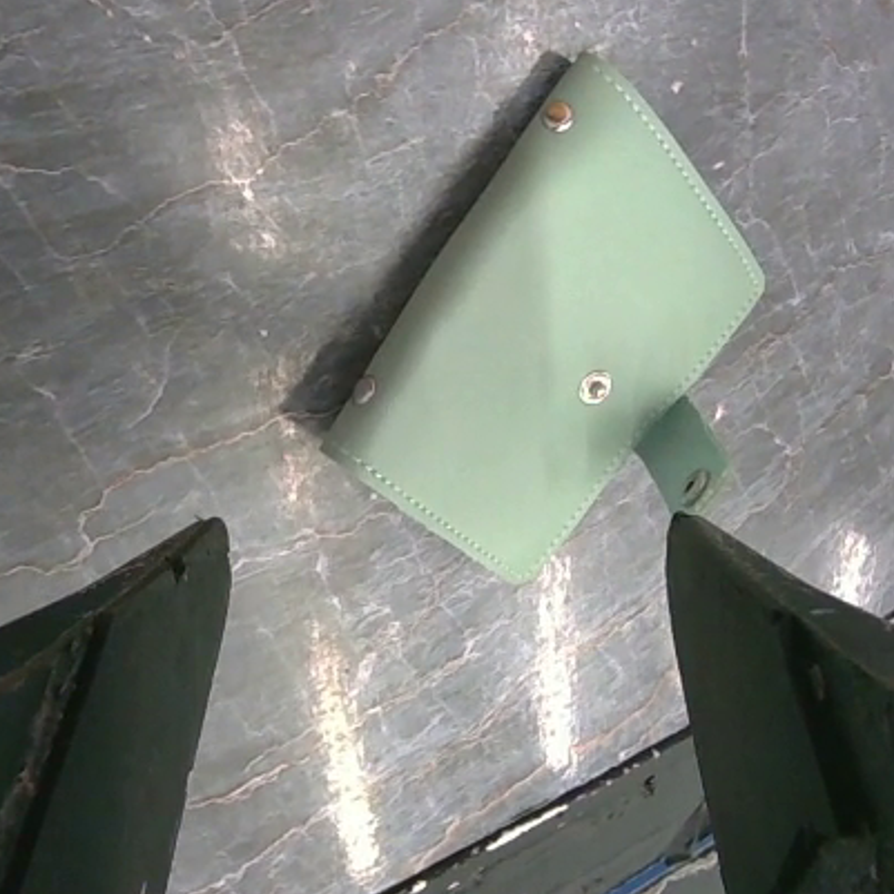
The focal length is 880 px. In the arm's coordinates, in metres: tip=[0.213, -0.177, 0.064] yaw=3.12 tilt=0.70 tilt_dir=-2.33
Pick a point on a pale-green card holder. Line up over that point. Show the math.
Pale-green card holder: pixel (545, 355)
Spot straight below the gripper: (340, 451)
Offset right in the image ≈ 0.051 m
Offset up in the image ≈ 0.014 m
Image right, in the arm's axes = (cos(yaw), sin(yaw)) = (cos(3.12), sin(3.12)) = (-1.000, 0.022)
Image up, in the arm's axes = (-sin(yaw), cos(yaw)) = (-0.022, -1.000)
Move = offset right * image right + offset up * image up = 0.051 * (-1.000, 0.022) + 0.014 * (-0.022, -1.000) = (-0.051, -0.013) m
Goal = tip + move = (0.213, -0.177) + (-0.051, -0.013) = (0.162, -0.190) m
Length of the move = sqrt((-0.051)^2 + (-0.013)^2) = 0.053 m
Lined up to begin with (within 0.02 m)? 0.053 >= 0.02, so no
